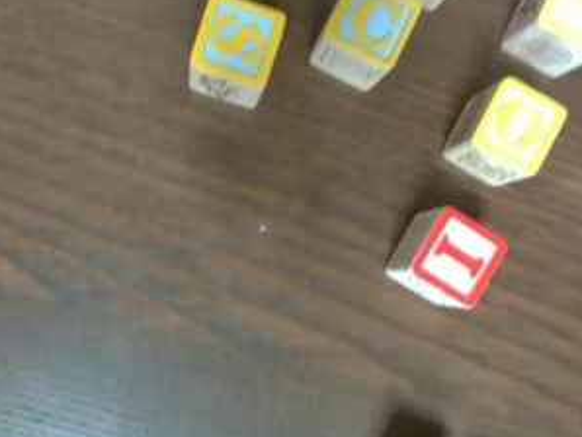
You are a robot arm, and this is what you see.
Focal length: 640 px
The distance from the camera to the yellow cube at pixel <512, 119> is 0.244 meters.
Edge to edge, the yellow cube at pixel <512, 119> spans 0.037 meters.
